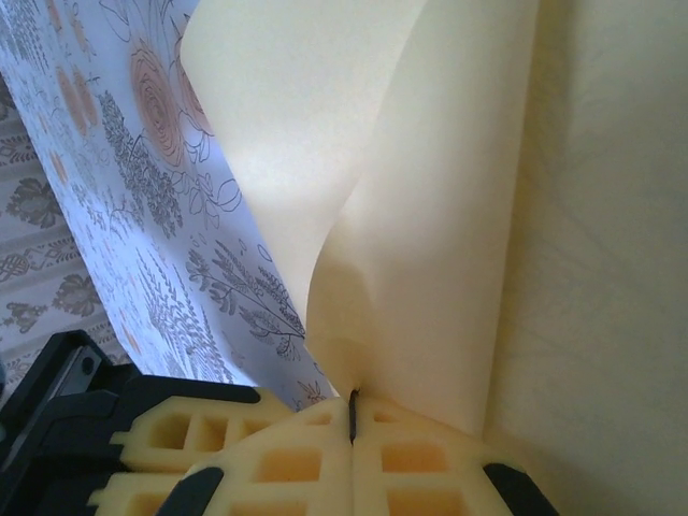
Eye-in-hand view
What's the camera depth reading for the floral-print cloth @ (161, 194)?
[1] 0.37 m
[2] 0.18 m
2
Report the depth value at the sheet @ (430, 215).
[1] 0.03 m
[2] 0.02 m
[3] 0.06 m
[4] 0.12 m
3
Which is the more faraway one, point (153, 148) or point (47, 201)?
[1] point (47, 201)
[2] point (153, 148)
1
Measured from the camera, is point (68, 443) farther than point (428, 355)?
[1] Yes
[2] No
1
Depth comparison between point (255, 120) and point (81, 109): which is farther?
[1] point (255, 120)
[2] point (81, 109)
2
